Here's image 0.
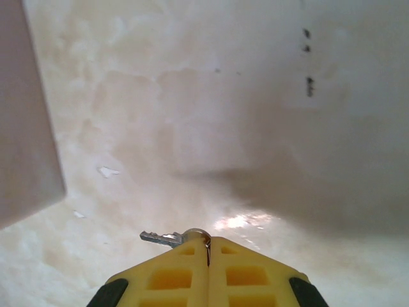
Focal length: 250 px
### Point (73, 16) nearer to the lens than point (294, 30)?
No

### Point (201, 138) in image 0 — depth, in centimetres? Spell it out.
Eleven centimetres

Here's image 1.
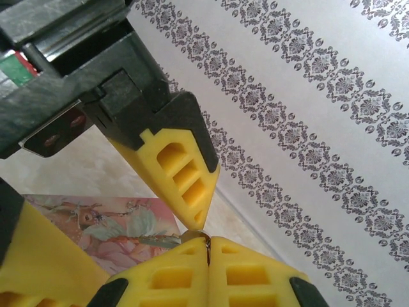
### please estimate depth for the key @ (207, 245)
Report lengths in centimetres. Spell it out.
Eight centimetres

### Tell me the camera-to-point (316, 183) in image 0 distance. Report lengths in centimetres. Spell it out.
Nine centimetres

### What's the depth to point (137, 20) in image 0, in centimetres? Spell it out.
Ten centimetres

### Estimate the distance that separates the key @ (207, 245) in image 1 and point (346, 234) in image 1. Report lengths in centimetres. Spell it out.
Fifty-three centimetres

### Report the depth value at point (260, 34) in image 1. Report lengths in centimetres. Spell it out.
Fifty-two centimetres

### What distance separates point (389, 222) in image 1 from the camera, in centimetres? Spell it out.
Forty-seven centimetres

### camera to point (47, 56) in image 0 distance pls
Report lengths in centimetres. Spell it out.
Fourteen centimetres

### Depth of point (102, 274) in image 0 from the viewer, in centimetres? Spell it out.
Eighteen centimetres

